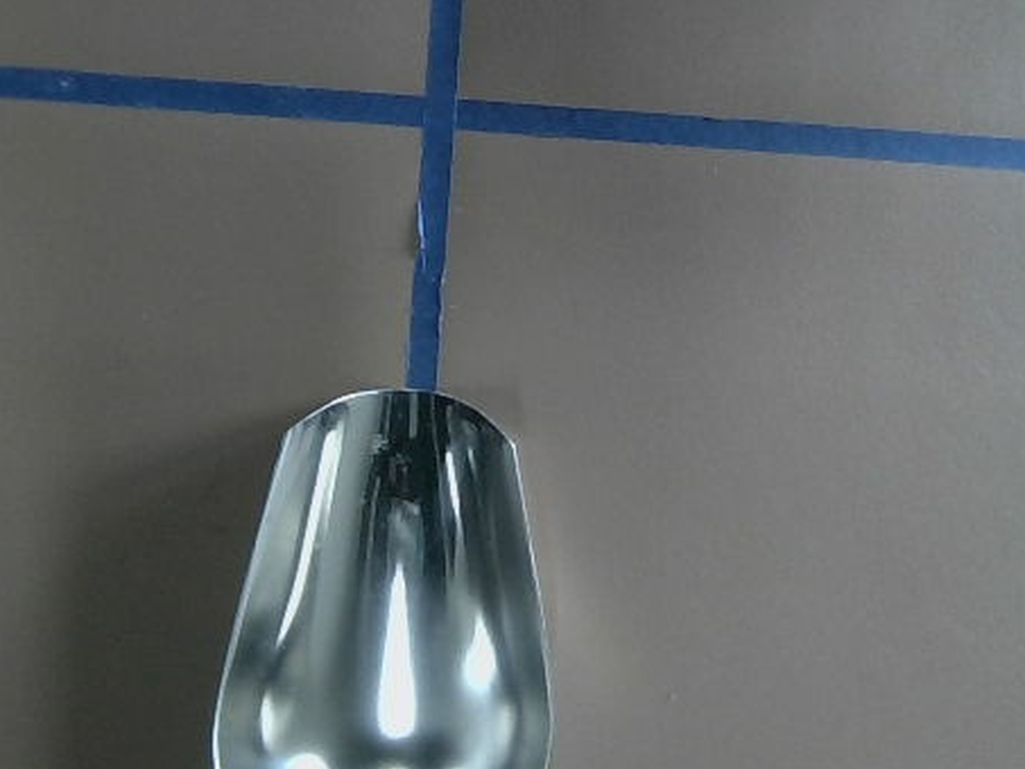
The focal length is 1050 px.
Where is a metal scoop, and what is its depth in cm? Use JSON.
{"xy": [381, 733], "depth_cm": 31.7}
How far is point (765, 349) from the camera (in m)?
0.343
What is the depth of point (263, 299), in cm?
33.6
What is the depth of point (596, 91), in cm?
33.8
